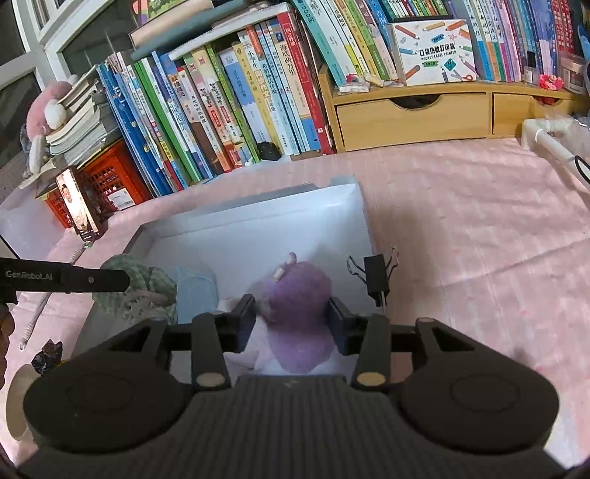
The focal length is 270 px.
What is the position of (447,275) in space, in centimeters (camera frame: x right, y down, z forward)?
(12.9, 3.4, 20.2)

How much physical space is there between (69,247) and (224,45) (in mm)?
561

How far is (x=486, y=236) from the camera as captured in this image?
212mm

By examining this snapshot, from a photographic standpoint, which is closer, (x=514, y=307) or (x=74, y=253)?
(x=514, y=307)

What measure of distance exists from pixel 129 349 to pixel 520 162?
42.9 cm

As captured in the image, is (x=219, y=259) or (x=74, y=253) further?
(x=74, y=253)

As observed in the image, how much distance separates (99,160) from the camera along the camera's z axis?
0.414 m

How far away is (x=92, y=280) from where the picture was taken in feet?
0.538

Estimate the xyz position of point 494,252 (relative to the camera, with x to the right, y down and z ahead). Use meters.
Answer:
(0.182, 0.015, 0.197)

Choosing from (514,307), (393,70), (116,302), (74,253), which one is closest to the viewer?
(514,307)

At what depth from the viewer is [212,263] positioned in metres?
0.294

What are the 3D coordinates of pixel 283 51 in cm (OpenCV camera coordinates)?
(-1.3, -27.5, 34.4)

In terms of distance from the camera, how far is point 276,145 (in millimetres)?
463

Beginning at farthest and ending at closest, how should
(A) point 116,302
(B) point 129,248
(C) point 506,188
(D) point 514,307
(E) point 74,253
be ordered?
(E) point 74,253 → (B) point 129,248 → (C) point 506,188 → (A) point 116,302 → (D) point 514,307

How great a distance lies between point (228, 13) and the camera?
0.297 m

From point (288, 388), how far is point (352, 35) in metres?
0.454

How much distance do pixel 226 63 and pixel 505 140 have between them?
18.35 inches

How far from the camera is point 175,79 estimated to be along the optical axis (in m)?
0.372

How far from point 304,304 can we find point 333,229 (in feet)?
0.522

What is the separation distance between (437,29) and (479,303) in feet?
1.147

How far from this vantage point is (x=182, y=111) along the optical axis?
41.2cm

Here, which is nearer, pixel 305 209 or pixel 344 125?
pixel 305 209

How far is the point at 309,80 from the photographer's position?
1.150 feet
